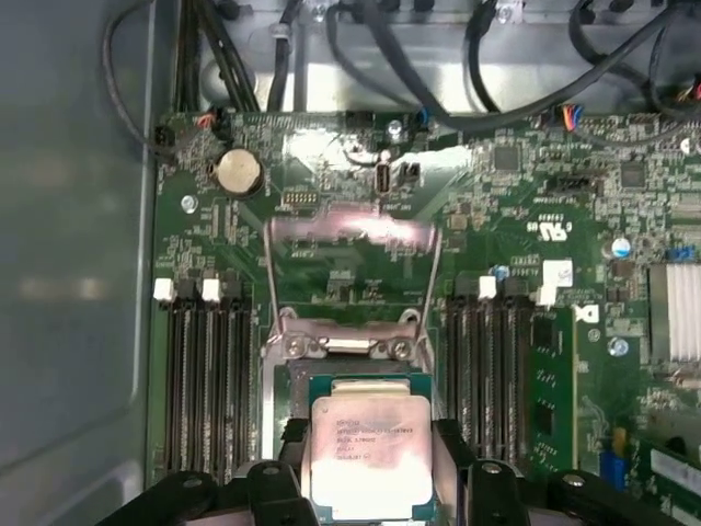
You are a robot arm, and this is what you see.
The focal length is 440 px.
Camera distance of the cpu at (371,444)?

The distance between the lens and the cpu at (371,444) is 15.4 centimetres.

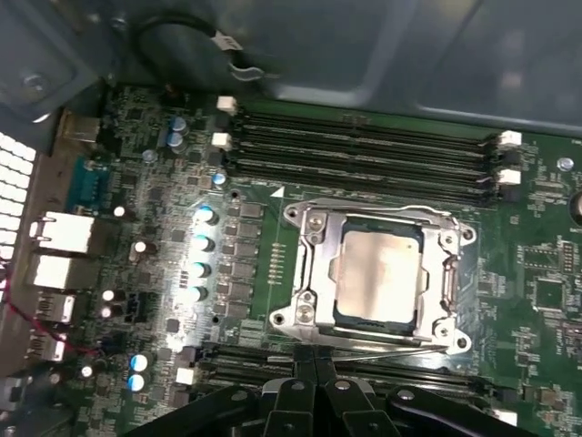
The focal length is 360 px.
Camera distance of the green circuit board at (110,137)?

The distance between the lens and the green circuit board at (110,137) is 18.8 centimetres.

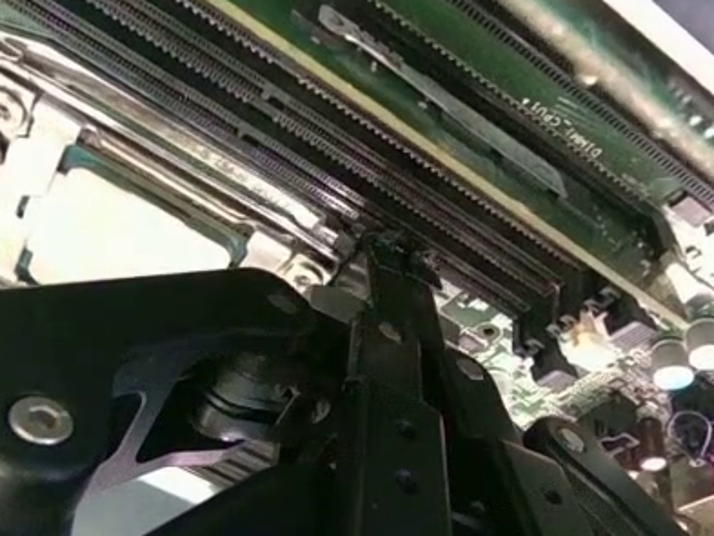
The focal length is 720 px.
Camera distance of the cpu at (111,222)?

The distance between the lens and the cpu at (111,222) is 15.5 centimetres.

